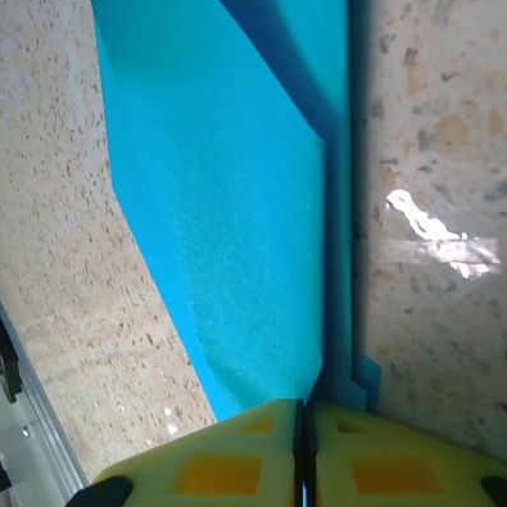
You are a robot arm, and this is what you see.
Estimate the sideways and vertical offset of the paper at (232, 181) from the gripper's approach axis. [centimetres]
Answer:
The sideways and vertical offset from the gripper's axis to the paper at (232, 181) is 1.2 cm left and 4.3 cm up.
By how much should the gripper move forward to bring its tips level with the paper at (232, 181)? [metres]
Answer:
In the gripper's forward direction, the gap from the tips to the paper at (232, 181) measures 0.012 m.
